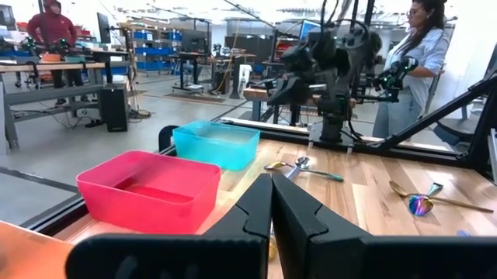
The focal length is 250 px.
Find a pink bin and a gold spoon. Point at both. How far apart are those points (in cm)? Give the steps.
Pink bin: at (159, 202), depth ≈ 33.1 cm
Gold spoon: at (396, 187), depth ≈ 51.8 cm
Gap across the image ≈ 42.3 cm
Depth gap = 51.8 - 33.1 = 18.7 cm
Total distance = sqrt(gap across the image^2 + depth gap^2) = sqrt(42.3^2 + 18.7^2) = 46.2 cm
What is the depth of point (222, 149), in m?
0.557
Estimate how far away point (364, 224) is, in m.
0.401
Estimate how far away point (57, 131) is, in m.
3.182
